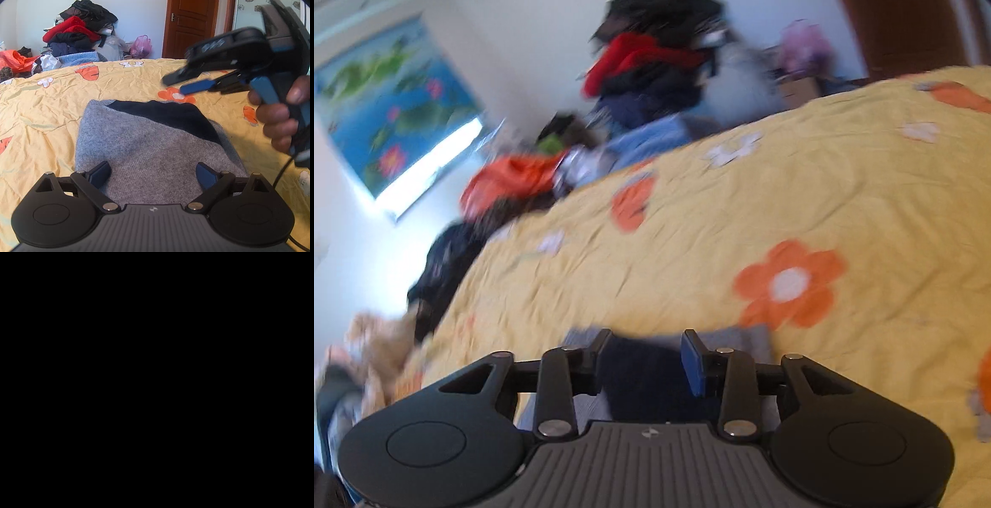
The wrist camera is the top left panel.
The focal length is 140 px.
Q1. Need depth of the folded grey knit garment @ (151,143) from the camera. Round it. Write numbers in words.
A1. sixteen centimetres

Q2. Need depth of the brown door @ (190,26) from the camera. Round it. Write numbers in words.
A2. one hundred eighty-nine centimetres

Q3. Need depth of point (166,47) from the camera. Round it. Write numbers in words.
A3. two hundred eight centimetres

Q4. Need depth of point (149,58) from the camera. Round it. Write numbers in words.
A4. two hundred sixteen centimetres

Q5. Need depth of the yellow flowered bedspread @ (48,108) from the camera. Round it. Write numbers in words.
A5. twenty-seven centimetres

